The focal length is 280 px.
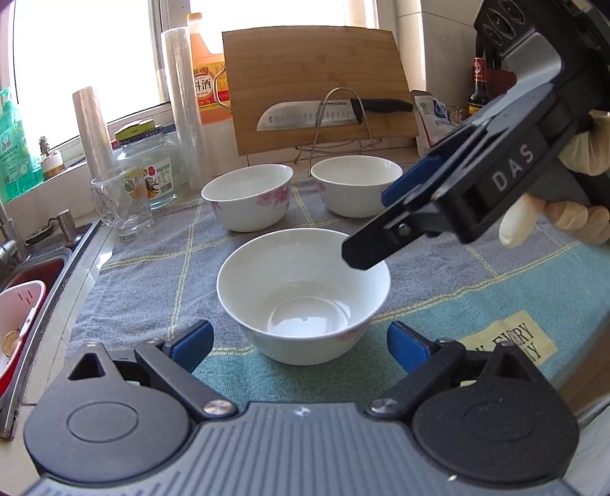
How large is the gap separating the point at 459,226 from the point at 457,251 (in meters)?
0.219

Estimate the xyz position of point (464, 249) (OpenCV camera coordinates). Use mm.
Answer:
(174, -7, 267)

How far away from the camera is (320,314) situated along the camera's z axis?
0.198 m

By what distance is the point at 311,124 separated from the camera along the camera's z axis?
44.6cm

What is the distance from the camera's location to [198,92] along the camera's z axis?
44.1 cm

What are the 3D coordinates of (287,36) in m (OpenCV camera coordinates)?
(-0.027, -0.404, 0.407)

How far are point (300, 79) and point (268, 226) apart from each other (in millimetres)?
294

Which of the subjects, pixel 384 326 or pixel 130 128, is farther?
pixel 130 128

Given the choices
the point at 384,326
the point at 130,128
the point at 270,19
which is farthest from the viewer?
the point at 270,19

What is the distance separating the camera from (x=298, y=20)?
0.523 m

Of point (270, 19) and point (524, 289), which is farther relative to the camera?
point (270, 19)

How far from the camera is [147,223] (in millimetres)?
362

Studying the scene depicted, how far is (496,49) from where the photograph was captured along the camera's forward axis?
17.68 inches

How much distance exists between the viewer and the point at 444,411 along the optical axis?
0.171 ft

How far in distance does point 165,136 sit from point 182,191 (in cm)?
10.5

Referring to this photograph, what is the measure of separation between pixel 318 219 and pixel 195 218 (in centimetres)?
17.2

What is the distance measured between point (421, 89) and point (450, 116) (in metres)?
0.109

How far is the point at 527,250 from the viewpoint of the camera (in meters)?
0.253

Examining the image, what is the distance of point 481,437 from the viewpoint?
0.137ft

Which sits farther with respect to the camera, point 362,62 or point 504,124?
point 362,62

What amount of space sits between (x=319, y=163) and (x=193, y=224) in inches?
7.30

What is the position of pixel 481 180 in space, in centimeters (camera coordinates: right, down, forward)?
(5.4, -2.3, 7.1)

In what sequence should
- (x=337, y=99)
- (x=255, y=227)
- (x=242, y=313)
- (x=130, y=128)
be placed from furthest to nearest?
(x=337, y=99)
(x=130, y=128)
(x=255, y=227)
(x=242, y=313)
